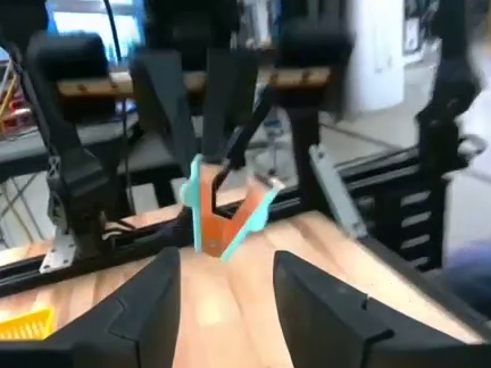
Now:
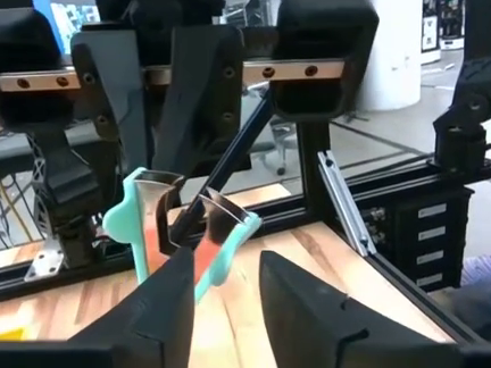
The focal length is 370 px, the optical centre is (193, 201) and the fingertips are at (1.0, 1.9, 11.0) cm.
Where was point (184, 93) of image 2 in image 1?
[217, 99]
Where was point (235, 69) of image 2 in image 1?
[252, 80]
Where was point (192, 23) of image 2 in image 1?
[220, 45]
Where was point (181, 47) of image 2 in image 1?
[213, 63]
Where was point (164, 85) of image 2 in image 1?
[200, 92]
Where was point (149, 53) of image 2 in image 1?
[186, 65]
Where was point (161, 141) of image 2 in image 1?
[205, 135]
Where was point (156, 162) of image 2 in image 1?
[205, 150]
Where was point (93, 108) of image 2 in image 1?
[138, 109]
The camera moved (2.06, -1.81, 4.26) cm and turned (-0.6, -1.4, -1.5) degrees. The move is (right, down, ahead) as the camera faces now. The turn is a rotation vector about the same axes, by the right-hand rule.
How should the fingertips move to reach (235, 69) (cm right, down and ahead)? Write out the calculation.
Same point in image 1: (252, 80)
Lens distortion: small
Corrected for the turn = (252, 80) rotated by (0.6, 1.4, 1.5) degrees = (265, 77)
Disparity in x = 265 − 235 = 30 px
Pixels from centre = 265 − 193 = 72 px
Depth = (focal length × move right − pixels from centre × move ahead) / disparity = (370 × 2.06 − 72 × 4.26) / 30 = (762.2 − 306.72) / 30 = 455.48 / 30 = 15.2 cm
Right of the camera = (x − centre x) × depth / focal length = (235 − 193) × 15.2 / 370 = 1.7 cm
Down from the camera = (y − centre y) × depth / focal length = (69 − 201) × 15.2 / 370 = -5.4 cm
Offset = (right, down, depth) − fingertips = (1.7, -5.4, 15.2) − (1.0, 1.9, 11.0) = (0.7, -7.3, 4.2) cm
Between the fingers? no
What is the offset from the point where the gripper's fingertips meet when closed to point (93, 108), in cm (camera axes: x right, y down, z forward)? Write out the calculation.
Same point in image 1: (138, 109)
Lens distortion: small
Corrected for the turn = (138, 109) rotated by (0.6, 1.4, 1.5) degrees = (150, 104)
Disparity in x = 150 − 93 = 57 px
Pixels from centre = 150 − 193 = -43 px
Depth = (focal length × move right − pixels from centre × move ahead) / disparity = (370 × 2.06 − (-43) × 4.26) / 57 = (762.2 − (-183.18)) / 57 = 945.38 / 57 = 16.6 cm
Right of the camera = (x − centre x) × depth / focal length = (93 − 193) × 16.6 / 370 = -4.5 cm
Down from the camera = (y − centre y) × depth / focal length = (108 − 201) × 16.6 / 370 = -4.2 cm
Offset = (right, down, depth) − fingertips = (-4.5, -4.2, 16.6) − (1.0, 1.9, 11.0) = (-5.5, -6.1, 5.6) cm
Between the fingers? no
